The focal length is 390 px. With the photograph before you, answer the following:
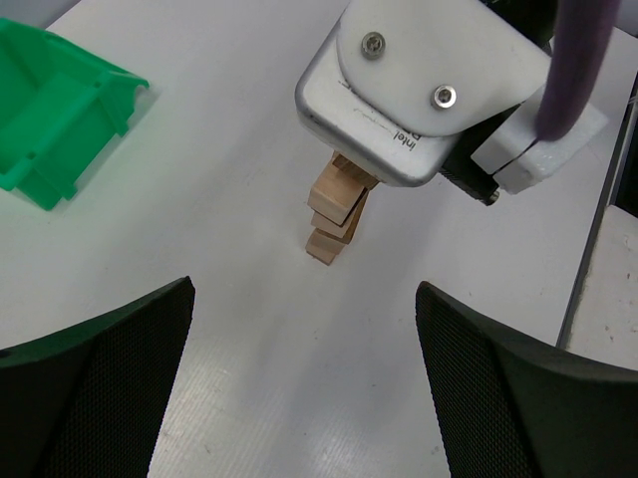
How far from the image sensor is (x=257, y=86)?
48.0 centimetres

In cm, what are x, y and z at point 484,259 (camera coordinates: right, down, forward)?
(19.3, 2.1, 44.9)

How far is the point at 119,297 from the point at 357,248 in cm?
24.6

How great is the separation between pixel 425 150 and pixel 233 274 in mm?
330

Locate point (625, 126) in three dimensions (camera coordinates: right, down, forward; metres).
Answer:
(0.443, -0.165, 0.555)

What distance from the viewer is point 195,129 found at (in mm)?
448

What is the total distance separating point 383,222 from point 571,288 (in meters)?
0.237

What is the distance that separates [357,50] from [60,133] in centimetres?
35.0

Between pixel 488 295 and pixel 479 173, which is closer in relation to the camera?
pixel 479 173

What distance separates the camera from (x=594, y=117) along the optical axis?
0.083 m

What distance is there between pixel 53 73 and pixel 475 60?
50.3 cm

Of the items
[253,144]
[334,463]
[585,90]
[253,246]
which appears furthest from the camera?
[253,144]

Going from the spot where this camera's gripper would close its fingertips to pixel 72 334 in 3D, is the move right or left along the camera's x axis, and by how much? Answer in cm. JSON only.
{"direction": "left", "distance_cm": 5.2}

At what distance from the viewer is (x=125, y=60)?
464 mm

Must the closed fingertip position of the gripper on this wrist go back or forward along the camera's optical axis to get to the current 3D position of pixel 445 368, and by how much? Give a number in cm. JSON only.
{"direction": "back", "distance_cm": 3.7}

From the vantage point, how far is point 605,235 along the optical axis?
1.581ft

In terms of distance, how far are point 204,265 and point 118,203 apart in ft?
0.373

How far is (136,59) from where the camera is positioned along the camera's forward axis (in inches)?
18.40

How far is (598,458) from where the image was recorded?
0.056 meters

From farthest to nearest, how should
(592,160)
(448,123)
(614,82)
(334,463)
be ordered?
(614,82)
(592,160)
(334,463)
(448,123)

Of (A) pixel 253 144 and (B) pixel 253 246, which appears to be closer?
(B) pixel 253 246

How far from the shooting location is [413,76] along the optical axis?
0.292 ft

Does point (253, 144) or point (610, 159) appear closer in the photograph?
point (253, 144)

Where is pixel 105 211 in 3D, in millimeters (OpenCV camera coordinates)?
(-220, -31, 401)

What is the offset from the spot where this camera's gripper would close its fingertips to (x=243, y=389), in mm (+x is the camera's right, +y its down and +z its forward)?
(-63, 122, 216)

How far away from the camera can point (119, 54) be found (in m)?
0.466

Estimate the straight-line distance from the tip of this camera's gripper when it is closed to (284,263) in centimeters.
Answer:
26.4
